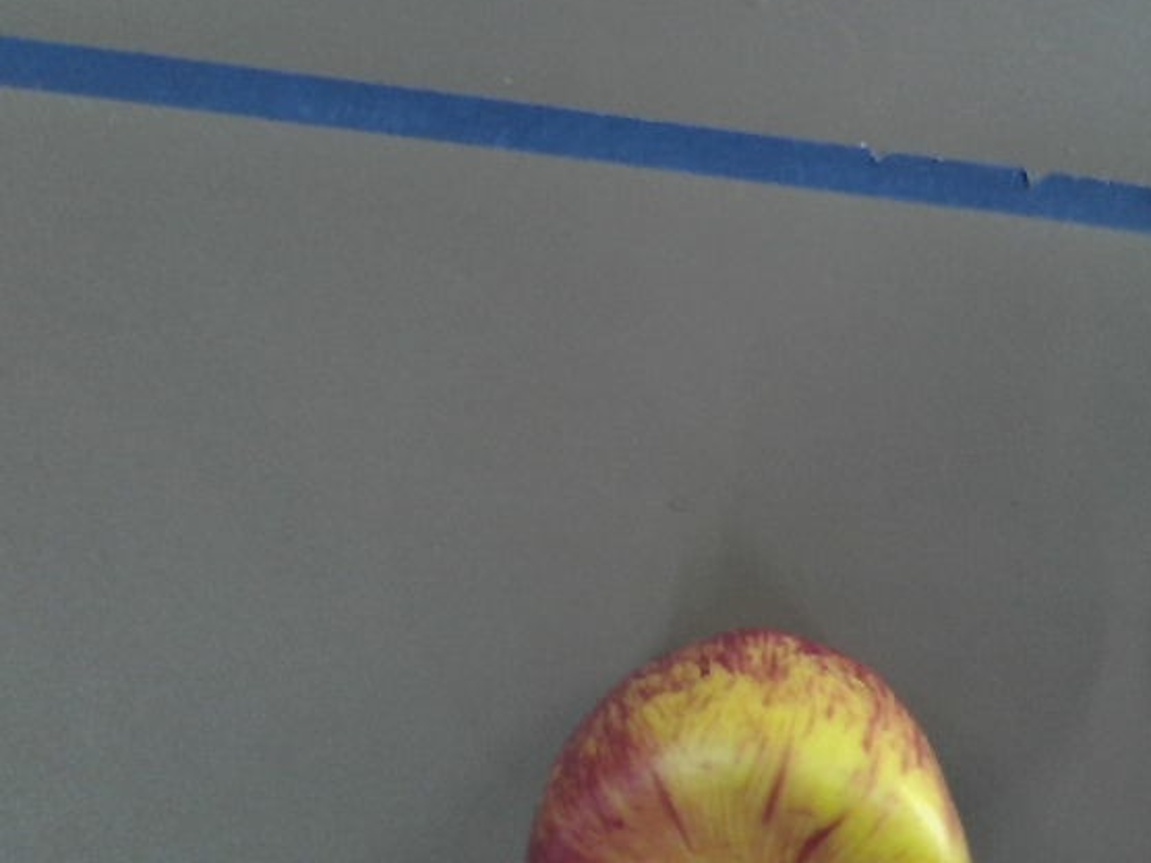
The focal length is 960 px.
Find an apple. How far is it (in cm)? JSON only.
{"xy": [752, 760], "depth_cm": 13.8}
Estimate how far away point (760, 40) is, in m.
0.190
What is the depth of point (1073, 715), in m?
0.191
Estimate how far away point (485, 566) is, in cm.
18.7
